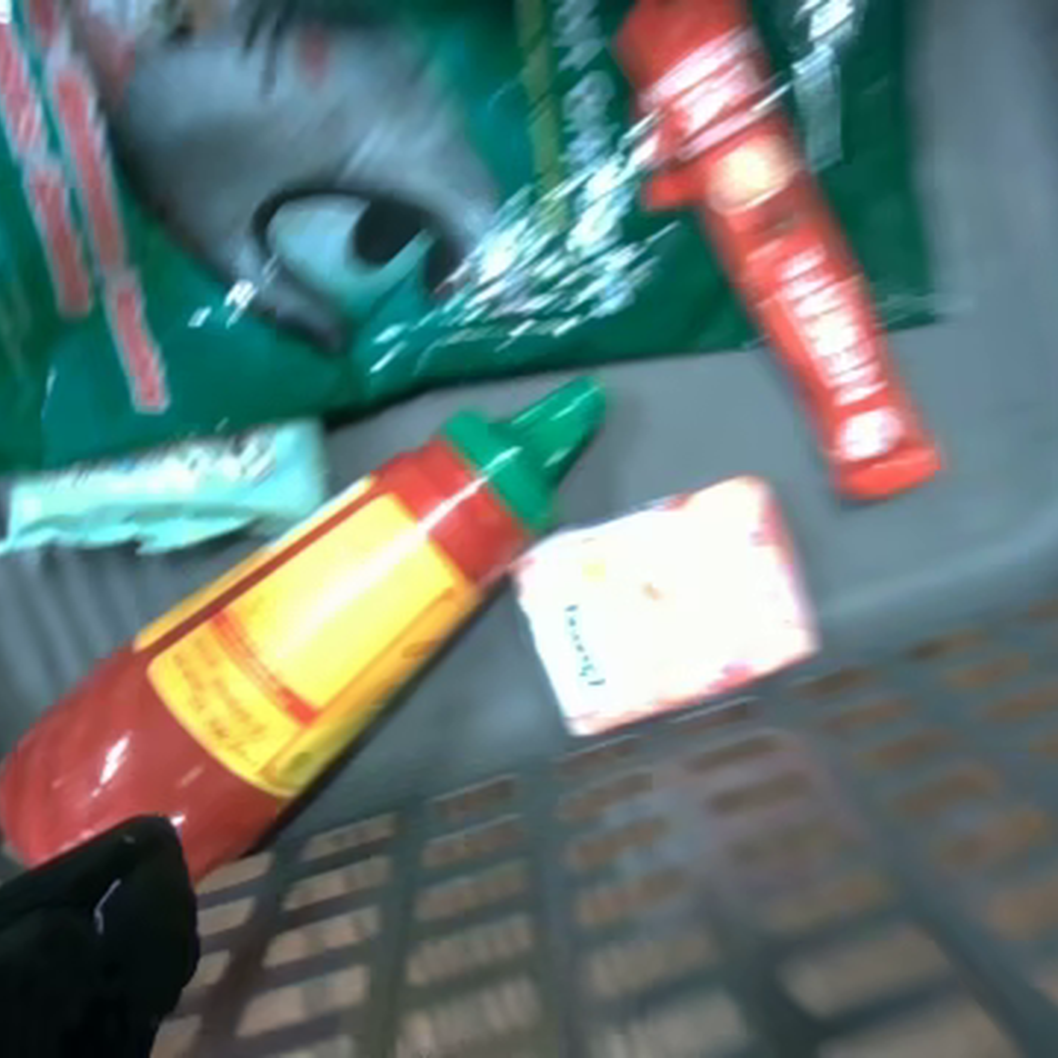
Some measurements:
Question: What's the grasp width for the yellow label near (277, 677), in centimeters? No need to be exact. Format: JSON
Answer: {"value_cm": 4}

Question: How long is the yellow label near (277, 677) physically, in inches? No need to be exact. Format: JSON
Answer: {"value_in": 3}

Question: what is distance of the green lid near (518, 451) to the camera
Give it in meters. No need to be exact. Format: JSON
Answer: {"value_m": 0.25}

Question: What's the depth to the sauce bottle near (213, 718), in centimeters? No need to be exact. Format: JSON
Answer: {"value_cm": 23}

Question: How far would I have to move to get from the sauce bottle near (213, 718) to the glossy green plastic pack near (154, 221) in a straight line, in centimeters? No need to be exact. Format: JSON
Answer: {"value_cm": 12}

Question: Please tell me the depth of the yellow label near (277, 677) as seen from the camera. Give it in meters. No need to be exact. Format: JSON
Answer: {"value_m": 0.23}

